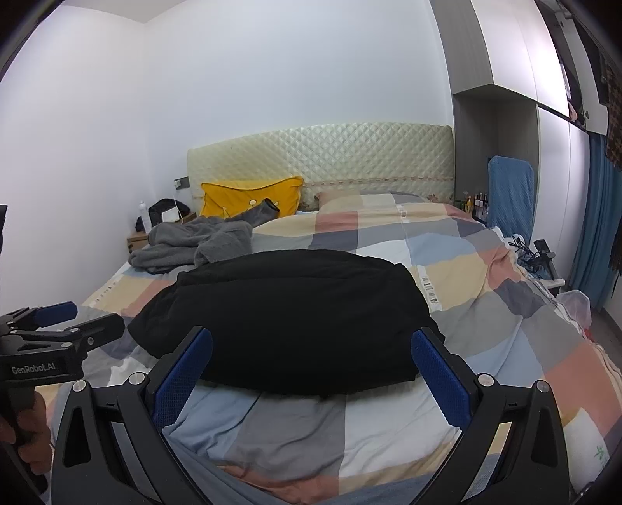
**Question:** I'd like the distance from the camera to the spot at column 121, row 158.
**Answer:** That's 1.21 m.

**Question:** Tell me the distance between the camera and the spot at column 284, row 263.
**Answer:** The camera is 0.46 m from the spot at column 284, row 263.

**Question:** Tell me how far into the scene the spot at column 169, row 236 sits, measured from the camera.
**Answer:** 0.93 m from the camera.

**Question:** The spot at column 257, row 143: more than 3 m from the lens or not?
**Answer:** No

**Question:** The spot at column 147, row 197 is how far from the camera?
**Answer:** Approximately 1.54 m.

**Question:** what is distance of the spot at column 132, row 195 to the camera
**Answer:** About 1.36 m from the camera.

